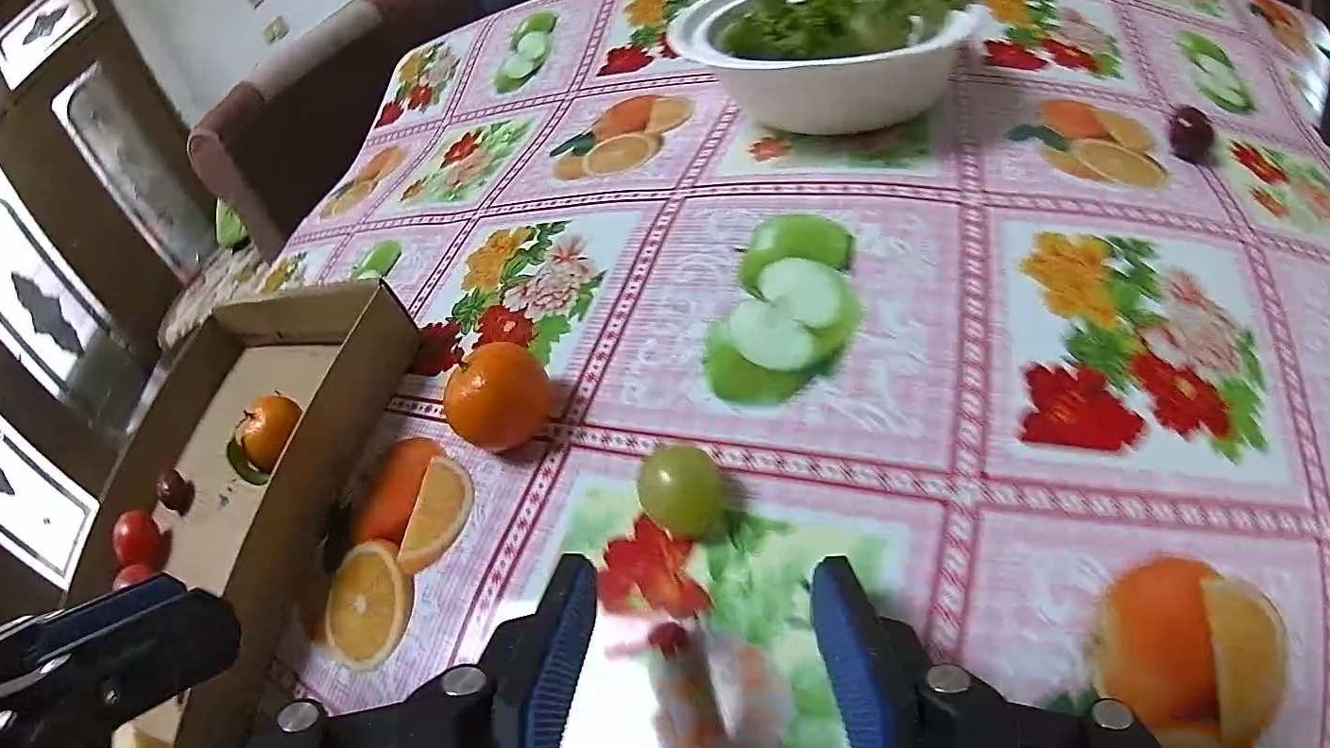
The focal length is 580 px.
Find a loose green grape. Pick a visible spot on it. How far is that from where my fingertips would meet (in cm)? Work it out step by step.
Where the fingertips would meet: pixel (706, 580), depth ≈ 12.9 cm
Loose green grape: pixel (680, 489), depth ≈ 14.5 cm
Ahead = object depth - fingertip depth = 14.5 - 12.9 = 1.6 cm
Right of the fingertips ≈ -0.6 cm
Down from the fingertips ≈ -1.9 cm
Total distance = sqrt(ahead^2 + right^2 + down^2) = sqrt(1.6^2 + (-0.6)^2 + (-1.9)^2) = 2.6 cm
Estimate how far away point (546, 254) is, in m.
0.244
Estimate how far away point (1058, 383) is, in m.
0.146
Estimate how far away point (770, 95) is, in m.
0.216
